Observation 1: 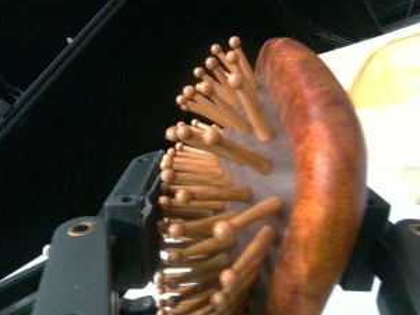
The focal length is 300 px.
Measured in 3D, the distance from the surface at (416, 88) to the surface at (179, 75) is 40.0 inches.
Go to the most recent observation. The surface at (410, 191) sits 8.9 inches from the camera.
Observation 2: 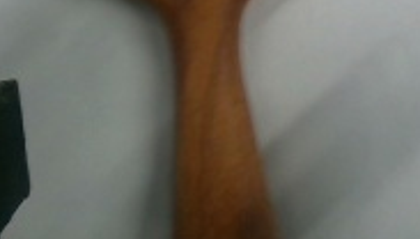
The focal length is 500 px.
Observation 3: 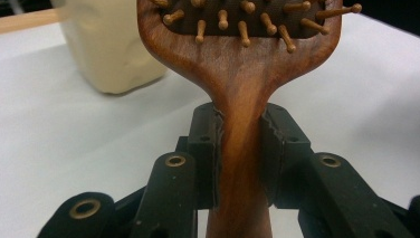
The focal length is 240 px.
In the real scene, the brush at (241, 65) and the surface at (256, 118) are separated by 0.8 inches, point to point.
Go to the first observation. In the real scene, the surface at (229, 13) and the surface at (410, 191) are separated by 47.0 inches, point to point.
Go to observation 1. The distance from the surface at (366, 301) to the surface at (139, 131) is 38.7 inches.
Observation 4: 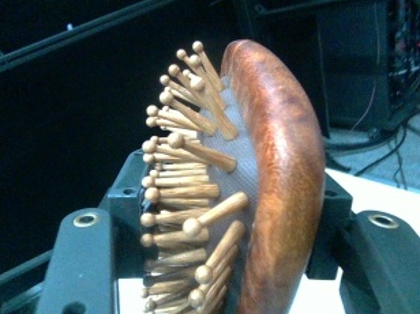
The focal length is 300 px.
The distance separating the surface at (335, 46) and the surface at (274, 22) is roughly 13.9 inches.
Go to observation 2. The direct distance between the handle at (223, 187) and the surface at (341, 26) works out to 2.3 inches.
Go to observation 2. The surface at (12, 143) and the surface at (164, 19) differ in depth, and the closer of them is the surface at (12, 143).
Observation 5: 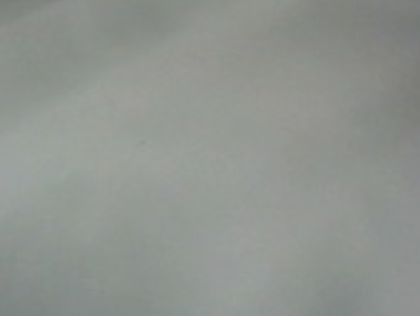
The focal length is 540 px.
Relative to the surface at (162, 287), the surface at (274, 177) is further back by 1.2 inches.
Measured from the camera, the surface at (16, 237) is 6.3 inches away.
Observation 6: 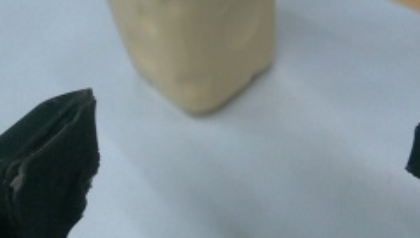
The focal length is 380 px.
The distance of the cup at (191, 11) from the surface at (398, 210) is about 5.7 inches.
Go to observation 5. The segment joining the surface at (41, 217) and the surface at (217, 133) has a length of 2.8 inches.
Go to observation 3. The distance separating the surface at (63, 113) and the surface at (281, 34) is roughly 8.7 inches.
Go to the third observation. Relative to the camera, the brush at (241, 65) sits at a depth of 3.4 inches.
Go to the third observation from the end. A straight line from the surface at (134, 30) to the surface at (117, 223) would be 44.2 inches long.
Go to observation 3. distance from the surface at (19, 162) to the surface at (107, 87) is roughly 3.6 inches
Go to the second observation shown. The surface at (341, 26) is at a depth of 5.5 inches.
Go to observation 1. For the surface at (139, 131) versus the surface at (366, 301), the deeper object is the surface at (139, 131).
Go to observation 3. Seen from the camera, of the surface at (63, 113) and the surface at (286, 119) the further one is the surface at (63, 113).
